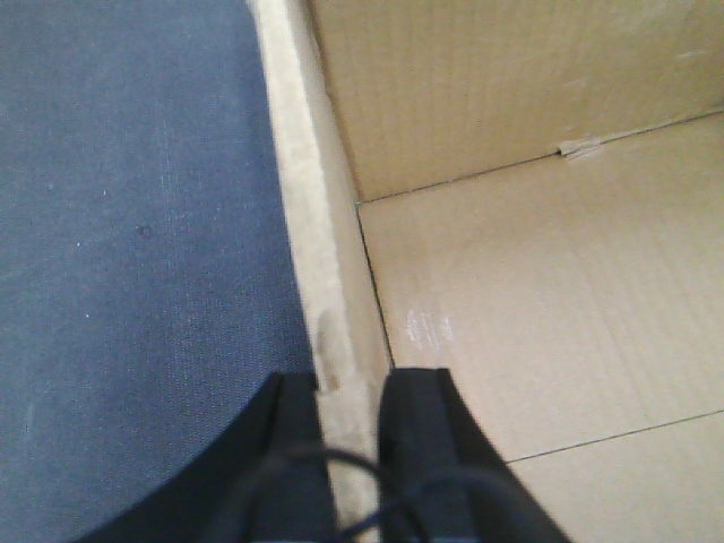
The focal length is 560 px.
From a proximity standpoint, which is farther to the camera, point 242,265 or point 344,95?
point 242,265

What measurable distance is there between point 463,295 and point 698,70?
16.1 cm

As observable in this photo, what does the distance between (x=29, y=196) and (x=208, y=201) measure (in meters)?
0.139

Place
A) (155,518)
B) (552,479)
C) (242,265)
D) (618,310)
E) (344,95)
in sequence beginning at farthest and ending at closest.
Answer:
(242,265) > (618,310) > (552,479) > (344,95) > (155,518)

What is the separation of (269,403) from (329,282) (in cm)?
2.3

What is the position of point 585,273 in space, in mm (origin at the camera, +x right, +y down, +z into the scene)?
(127, 14, 302)

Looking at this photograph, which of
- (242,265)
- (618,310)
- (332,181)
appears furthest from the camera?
(242,265)

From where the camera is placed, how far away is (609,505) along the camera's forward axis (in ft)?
0.851

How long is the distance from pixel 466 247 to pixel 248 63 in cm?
22.6

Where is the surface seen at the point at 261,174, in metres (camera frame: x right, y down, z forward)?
(-0.062, -0.051, 0.390)

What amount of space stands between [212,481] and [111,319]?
0.330 meters

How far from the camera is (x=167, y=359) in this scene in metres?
0.357

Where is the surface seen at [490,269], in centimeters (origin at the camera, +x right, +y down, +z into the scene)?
(7.9, 1.3, 31.2)

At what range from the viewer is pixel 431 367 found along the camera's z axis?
0.270 meters

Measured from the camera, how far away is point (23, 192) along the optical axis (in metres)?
0.415

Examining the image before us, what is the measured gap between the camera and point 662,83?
0.279 metres

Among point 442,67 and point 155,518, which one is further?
point 442,67

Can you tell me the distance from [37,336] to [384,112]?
283mm

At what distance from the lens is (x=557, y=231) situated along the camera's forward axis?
0.310m

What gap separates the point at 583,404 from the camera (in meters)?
0.280

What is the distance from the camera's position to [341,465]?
8.0 centimetres

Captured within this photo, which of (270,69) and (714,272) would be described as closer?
(270,69)

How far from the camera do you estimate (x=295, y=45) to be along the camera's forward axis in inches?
4.86
